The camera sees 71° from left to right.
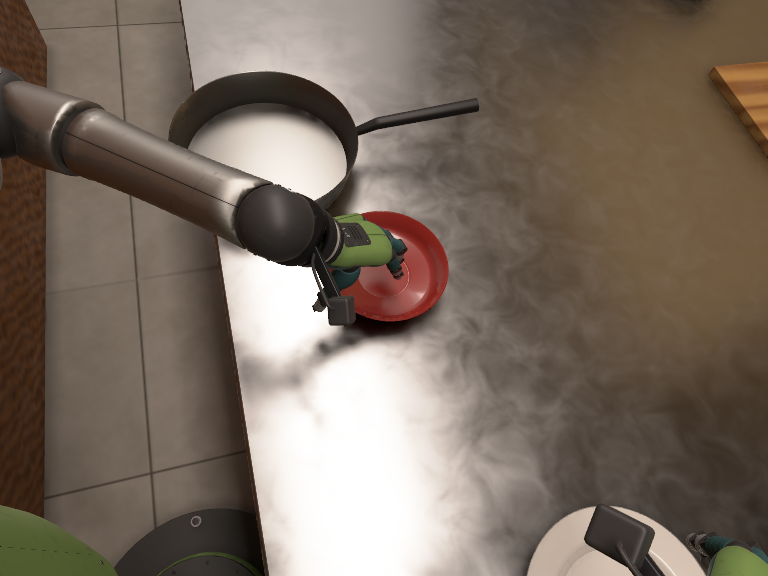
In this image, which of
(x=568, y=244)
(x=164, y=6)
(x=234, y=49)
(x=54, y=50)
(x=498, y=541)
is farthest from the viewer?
(x=164, y=6)

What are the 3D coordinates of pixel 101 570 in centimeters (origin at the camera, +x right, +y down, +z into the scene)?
(-22.0, 22.0, 42.2)

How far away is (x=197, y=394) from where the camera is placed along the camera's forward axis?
5.150 feet

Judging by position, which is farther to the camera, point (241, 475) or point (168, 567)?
point (241, 475)

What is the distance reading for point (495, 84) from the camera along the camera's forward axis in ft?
3.376

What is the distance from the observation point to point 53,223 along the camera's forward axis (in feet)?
5.778

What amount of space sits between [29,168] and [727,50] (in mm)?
1930

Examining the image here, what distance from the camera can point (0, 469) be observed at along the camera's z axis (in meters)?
1.201

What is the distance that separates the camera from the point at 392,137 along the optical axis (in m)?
0.932

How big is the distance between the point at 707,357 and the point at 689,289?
115 millimetres

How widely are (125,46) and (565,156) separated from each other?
76.82 inches

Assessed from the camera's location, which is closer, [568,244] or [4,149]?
[4,149]

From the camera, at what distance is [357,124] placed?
0.935 meters

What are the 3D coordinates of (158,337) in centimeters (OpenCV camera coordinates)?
(-67.9, 14.9, 163.2)

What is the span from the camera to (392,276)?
79.6 cm

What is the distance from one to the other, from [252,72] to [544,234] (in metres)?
0.540

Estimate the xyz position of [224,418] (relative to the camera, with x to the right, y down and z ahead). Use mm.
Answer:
(-456, 373, 1549)

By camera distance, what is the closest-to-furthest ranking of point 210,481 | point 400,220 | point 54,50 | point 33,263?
point 400,220
point 210,481
point 33,263
point 54,50

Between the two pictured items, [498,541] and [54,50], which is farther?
[54,50]

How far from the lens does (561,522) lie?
655mm

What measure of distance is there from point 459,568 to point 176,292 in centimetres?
134.2

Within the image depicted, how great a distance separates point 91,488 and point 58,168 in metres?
1.173

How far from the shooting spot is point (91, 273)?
169.9 centimetres
